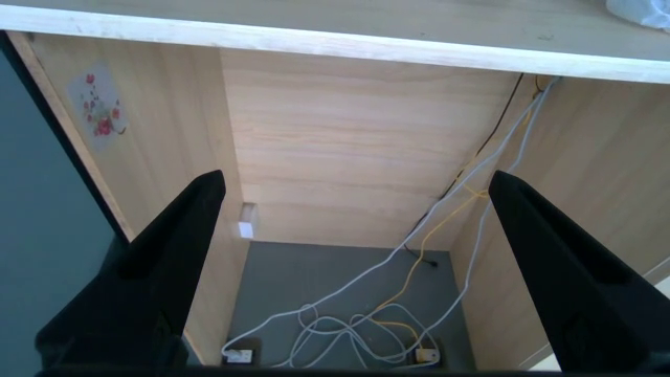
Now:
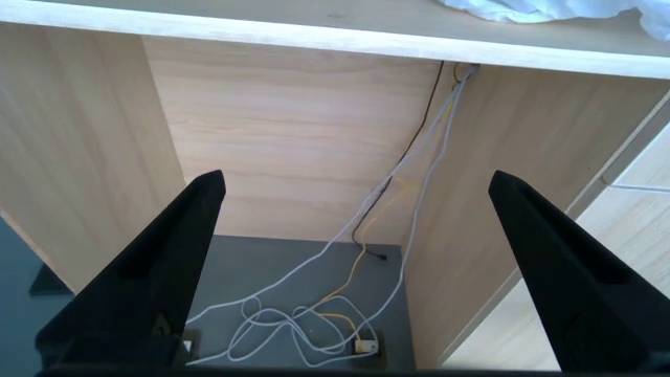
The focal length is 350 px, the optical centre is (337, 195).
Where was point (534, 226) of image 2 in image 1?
on the gripper
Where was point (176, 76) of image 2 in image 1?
[249, 85]
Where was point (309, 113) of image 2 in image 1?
[379, 121]
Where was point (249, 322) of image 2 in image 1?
[308, 330]
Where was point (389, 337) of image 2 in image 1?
[449, 346]
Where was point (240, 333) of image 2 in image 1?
[300, 342]
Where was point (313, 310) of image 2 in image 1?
[370, 318]
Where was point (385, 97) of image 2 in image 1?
[459, 105]
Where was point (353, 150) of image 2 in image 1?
[417, 157]
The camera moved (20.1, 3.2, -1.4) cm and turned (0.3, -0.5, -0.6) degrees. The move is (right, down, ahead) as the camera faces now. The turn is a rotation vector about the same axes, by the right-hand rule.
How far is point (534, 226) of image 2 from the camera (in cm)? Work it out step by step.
In image 1: it moves with the camera, so can't triangulate
Estimated depth ~ 12.8 cm
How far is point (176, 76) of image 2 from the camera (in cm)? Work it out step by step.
In image 1: (249, 85)
Lens distortion: small
Without the rotation = (249, 85) rotated by (-0.3, 0.5, 0.6) degrees = (254, 86)
Shift in x = 254 - 176 = 78 px
Pixels from centre = 254 - 337 = -83 px
Depth = (focal length * move right - pixels from centre * move ahead) / shift = (350 * 20.1 - (-83) * (-1.4)) / 78 = (7035 - 116.2) / 78 = 6918.8 / 78 = 88.7 cm
